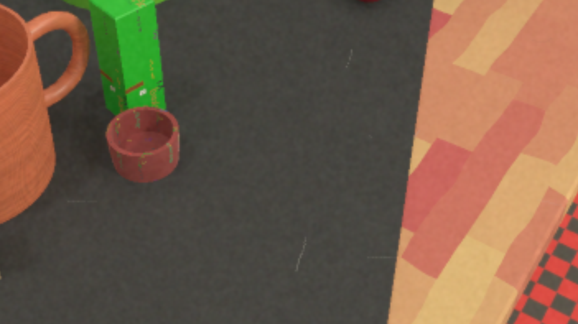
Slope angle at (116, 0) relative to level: 0°
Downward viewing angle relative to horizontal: 46°
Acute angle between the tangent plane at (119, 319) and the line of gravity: 90°
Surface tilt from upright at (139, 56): 0°
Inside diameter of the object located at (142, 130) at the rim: 3.5cm
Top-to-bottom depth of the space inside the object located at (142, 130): 1.7cm
